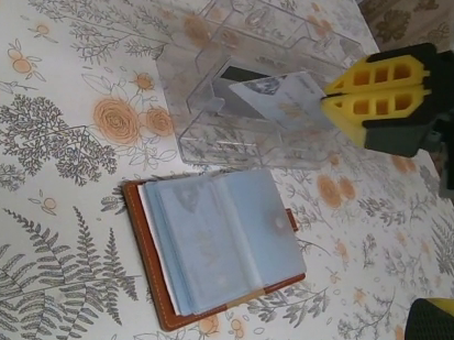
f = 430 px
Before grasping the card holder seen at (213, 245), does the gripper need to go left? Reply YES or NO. NO
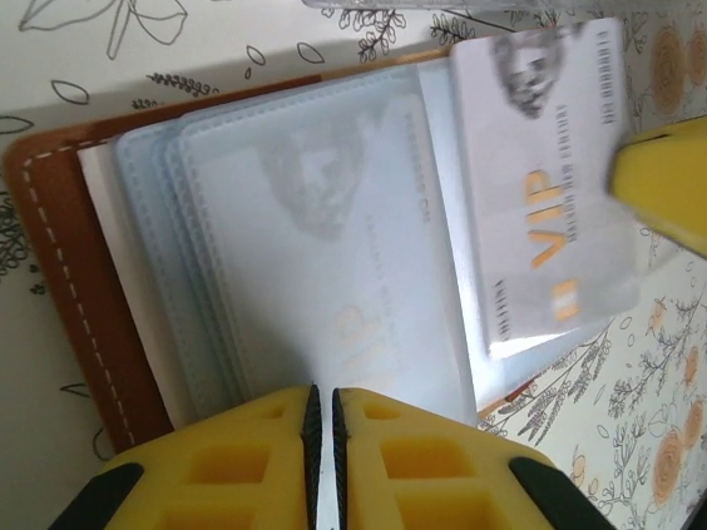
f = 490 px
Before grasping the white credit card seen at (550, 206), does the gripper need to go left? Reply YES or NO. NO
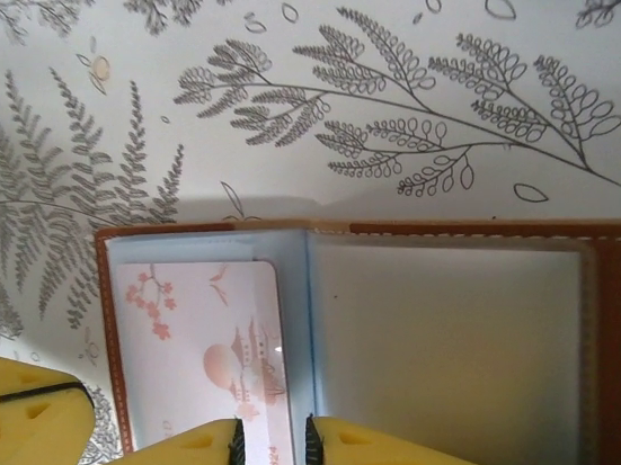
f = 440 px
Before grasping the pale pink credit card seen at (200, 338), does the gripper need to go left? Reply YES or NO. YES
